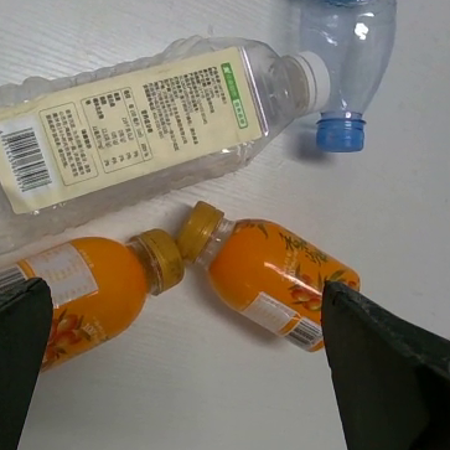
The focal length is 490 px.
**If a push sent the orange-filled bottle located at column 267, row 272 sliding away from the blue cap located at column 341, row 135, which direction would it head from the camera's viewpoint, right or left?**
Left

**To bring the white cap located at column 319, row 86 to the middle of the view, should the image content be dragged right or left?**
Left

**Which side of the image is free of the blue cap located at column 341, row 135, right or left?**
Left

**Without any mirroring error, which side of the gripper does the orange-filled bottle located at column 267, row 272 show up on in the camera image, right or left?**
Right

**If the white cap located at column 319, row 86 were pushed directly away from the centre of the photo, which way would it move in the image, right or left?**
Right

